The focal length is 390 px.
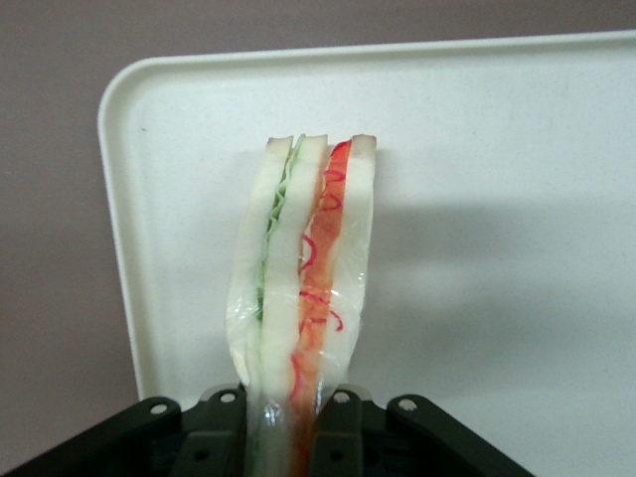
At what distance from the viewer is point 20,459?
255 mm

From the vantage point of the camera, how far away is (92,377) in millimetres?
240

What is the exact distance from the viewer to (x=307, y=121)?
19.8 centimetres

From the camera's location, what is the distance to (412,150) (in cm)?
19.8

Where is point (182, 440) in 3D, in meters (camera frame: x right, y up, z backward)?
(-0.033, -0.047, -0.091)

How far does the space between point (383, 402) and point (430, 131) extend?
156mm

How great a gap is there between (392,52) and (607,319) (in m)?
0.183

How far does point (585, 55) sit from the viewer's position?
185 millimetres

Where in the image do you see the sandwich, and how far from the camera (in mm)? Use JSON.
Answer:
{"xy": [303, 288], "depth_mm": 134}

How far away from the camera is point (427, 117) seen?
19.4 centimetres

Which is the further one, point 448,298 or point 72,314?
point 72,314

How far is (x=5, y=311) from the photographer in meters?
0.234

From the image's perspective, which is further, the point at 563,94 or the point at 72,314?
the point at 72,314

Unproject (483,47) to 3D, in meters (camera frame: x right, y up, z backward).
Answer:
(0.078, 0.094, -0.183)

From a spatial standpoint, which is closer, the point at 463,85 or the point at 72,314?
the point at 463,85

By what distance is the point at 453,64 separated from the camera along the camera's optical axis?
0.189 metres

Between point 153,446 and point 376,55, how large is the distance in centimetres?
18.5

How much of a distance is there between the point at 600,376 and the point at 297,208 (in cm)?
19.9

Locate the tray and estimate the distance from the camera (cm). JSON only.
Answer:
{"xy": [496, 198], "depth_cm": 20.0}
